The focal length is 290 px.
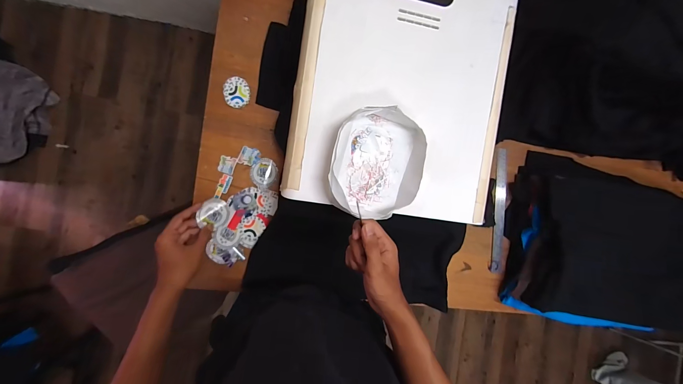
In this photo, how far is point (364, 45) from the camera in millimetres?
526

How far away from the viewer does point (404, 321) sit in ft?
1.312

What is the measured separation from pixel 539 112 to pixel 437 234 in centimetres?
35.4

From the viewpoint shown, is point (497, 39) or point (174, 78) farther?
point (174, 78)

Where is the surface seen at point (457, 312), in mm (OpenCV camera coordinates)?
(637, 659, 1574)

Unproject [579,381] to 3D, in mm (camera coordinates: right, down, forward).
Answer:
(1415, 1127, 1710)

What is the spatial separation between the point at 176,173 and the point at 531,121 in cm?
144.2

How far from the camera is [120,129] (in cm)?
135.8

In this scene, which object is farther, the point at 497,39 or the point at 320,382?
the point at 497,39

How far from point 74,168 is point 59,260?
704 millimetres

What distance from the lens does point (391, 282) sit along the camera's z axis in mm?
396

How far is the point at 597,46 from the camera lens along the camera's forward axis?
0.515 m

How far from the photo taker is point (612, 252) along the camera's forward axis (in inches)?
38.09

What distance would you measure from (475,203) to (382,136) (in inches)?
9.09

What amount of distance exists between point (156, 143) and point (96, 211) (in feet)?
1.399

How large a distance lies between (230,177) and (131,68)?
3.726 feet

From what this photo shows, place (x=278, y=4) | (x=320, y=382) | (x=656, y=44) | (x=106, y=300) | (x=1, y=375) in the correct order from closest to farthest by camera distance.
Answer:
(x=320, y=382) < (x=656, y=44) < (x=278, y=4) < (x=106, y=300) < (x=1, y=375)

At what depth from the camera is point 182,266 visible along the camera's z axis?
0.488 meters

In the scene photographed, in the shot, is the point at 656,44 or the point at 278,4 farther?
the point at 278,4

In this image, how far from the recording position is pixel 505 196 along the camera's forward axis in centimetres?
75.8

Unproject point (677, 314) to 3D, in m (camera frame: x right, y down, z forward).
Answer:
(0.978, 0.357, 0.839)

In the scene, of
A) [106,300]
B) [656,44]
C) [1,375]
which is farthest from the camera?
[1,375]

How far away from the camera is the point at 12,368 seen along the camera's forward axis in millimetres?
1153
